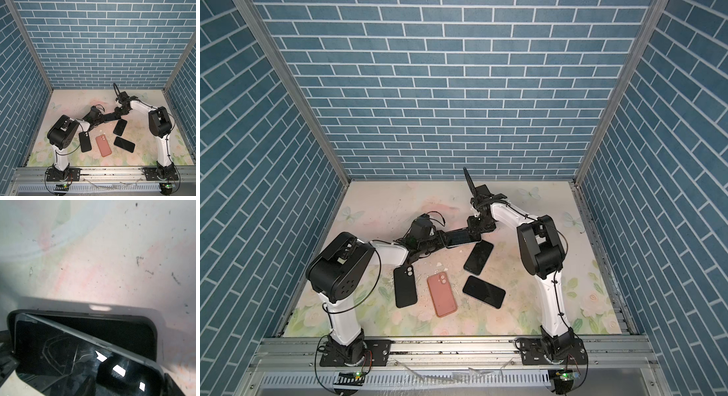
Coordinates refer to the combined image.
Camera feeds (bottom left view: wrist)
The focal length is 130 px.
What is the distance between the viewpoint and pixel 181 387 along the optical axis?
0.091m

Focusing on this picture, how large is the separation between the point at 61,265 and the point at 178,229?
102 millimetres

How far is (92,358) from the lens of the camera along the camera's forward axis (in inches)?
3.76

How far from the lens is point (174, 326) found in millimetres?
89

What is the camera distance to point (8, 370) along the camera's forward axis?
0.115m

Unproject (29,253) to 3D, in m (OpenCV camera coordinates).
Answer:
(-0.063, -0.040, 0.144)

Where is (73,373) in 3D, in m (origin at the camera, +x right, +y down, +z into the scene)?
(-0.019, 0.057, 0.105)

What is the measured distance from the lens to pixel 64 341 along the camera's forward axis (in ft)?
0.356

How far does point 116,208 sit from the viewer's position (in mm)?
101

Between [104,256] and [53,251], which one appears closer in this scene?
[104,256]

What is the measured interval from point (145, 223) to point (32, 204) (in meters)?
0.104

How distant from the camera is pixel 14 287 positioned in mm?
161

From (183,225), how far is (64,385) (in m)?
0.148

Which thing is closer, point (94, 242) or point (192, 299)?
point (192, 299)

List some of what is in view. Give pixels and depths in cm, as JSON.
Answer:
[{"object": "black phone case", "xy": [118, 330], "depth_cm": 10.3}]

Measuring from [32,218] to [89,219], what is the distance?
0.058 meters

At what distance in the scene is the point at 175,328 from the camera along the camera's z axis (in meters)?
0.089
